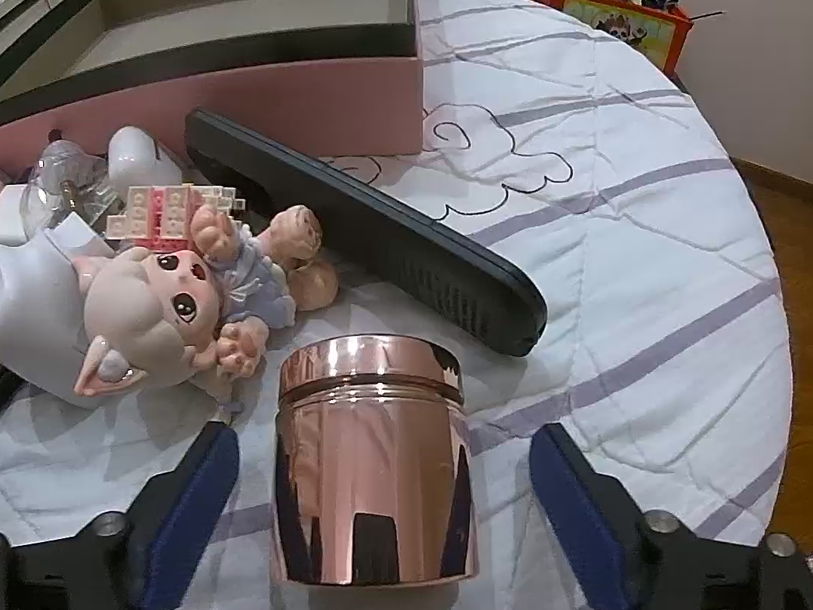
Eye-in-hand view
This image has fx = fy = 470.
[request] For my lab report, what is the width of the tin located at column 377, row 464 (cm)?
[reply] 4 centimeters
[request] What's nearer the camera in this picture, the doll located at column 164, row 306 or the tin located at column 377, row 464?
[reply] the tin
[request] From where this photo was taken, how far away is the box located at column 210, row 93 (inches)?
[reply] 6 inches
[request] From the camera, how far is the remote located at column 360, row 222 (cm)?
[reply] 13 centimeters
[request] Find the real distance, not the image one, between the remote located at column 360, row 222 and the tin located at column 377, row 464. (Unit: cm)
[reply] 7 centimeters
